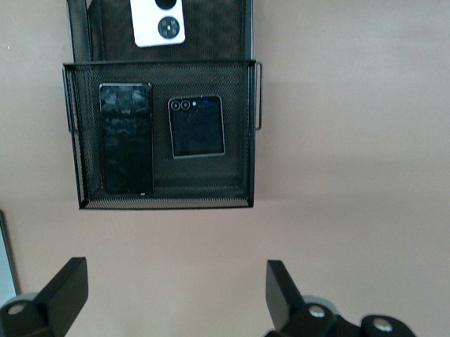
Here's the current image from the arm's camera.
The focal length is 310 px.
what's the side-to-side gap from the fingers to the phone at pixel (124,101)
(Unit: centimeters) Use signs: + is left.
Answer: 8.7
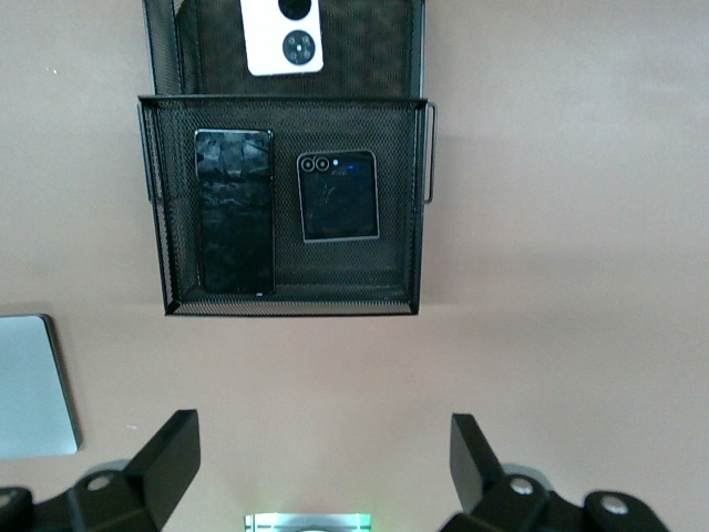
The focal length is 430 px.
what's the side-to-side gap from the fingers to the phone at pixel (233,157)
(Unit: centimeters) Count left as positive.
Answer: 10.0
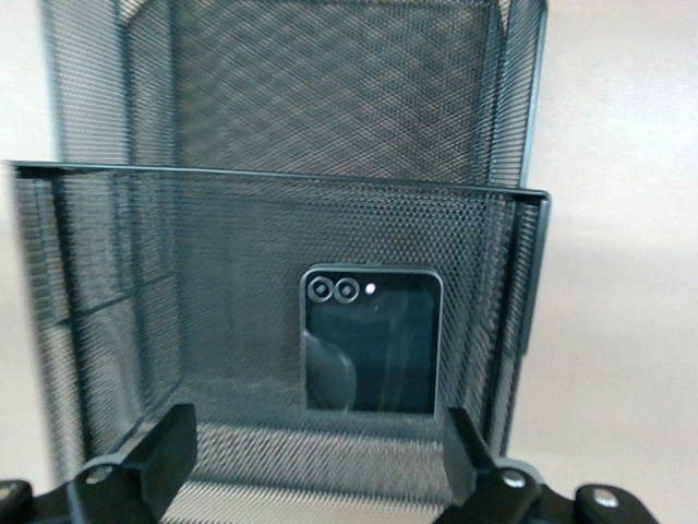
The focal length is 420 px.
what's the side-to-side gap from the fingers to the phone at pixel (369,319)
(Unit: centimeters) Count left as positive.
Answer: -2.0
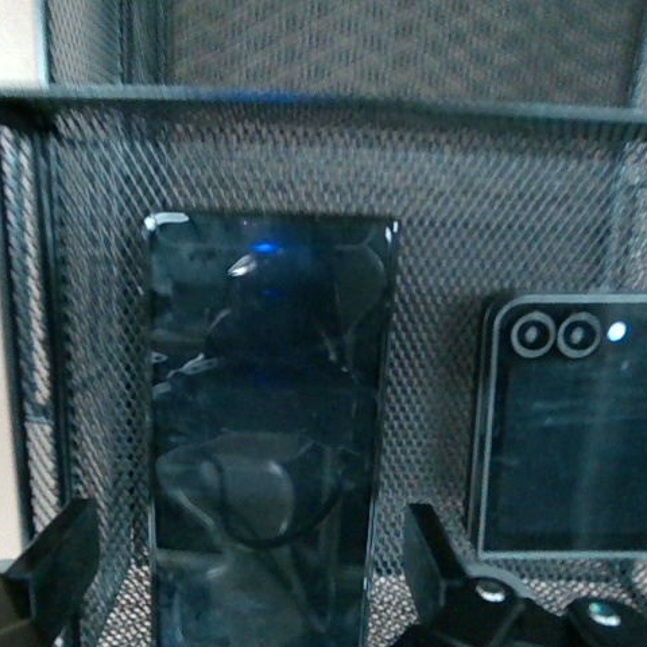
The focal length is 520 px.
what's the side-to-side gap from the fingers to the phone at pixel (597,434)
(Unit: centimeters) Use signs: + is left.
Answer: -10.0
